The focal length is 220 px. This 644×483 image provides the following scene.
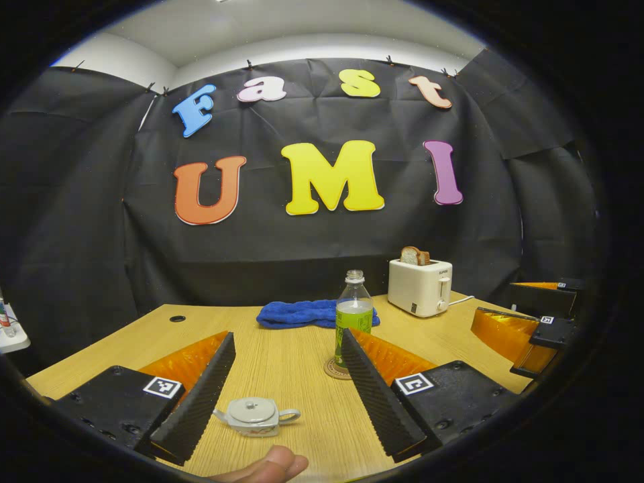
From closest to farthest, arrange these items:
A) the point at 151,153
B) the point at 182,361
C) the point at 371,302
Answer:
the point at 182,361 → the point at 371,302 → the point at 151,153

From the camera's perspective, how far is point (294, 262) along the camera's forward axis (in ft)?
2.216

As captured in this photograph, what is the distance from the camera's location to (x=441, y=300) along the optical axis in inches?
18.89

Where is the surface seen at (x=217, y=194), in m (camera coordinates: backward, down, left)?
(-0.683, -0.194, 0.369)

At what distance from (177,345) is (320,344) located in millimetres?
329

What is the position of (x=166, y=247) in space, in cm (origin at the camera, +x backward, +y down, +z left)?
(-63.3, 2.4, 56.1)

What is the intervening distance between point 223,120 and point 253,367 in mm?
975

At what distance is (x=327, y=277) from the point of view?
0.689 metres

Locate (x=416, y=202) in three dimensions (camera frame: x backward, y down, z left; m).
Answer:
(-0.701, -0.156, -0.342)

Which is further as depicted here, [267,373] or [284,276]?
[284,276]

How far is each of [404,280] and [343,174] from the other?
0.433 metres

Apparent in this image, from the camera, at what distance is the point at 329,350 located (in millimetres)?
394

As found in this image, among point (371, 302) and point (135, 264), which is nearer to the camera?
point (371, 302)

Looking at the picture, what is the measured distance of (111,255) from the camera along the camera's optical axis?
51.6cm

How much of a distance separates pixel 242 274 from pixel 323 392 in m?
0.512

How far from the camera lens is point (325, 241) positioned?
68.8cm

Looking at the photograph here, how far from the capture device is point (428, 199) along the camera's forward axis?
2.300 ft

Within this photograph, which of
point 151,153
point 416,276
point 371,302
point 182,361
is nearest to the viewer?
point 182,361

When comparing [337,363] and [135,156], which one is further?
[135,156]

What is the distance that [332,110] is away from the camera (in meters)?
0.714

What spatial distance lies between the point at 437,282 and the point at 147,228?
0.983m

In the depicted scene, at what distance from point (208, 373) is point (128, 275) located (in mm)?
876

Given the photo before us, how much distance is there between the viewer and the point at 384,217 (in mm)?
701
